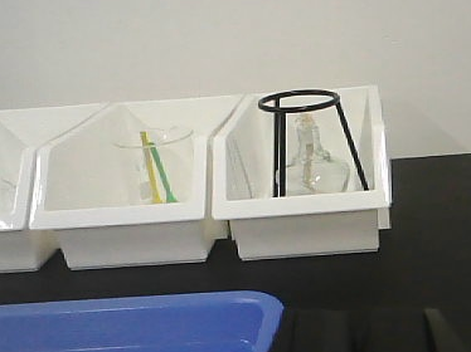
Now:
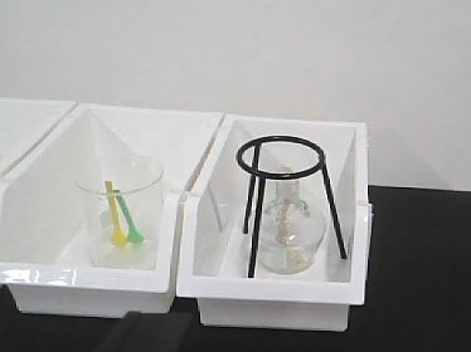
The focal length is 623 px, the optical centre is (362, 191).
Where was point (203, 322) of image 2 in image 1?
[241, 257]
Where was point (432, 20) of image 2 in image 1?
out of view
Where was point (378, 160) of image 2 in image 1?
[395, 133]
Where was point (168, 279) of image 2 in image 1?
[203, 208]
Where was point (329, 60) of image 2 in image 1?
[336, 39]
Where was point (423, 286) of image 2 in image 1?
[450, 215]
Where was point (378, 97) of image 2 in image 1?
[386, 69]
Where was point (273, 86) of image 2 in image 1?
[288, 71]
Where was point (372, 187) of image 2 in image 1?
[393, 160]
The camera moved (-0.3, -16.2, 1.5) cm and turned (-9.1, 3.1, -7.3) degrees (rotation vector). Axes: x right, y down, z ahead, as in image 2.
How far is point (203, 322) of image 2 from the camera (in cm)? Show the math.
Match in image 1: (241, 257)
Lens distortion: small
Corrected for the turn = (241, 257) rotated by (9.1, -3.1, 7.3) degrees = (205, 140)
Disparity in y = 140 − 322 = -182 px
Pixels from centre = 140 − 191 = -51 px
Depth = (focal length × move down − pixels from centre × move ahead) ÷ disparity = (623 × (-16.2) − (-51) × 1.5) ÷ (-182) = (-10092.6 − (-76.5)) ÷ (-182) = -10016.1 ÷ (-182) = 55.0 cm
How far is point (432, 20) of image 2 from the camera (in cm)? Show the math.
Match in image 1: out of view, so can't triangulate
Depth ≈ 68.6 cm
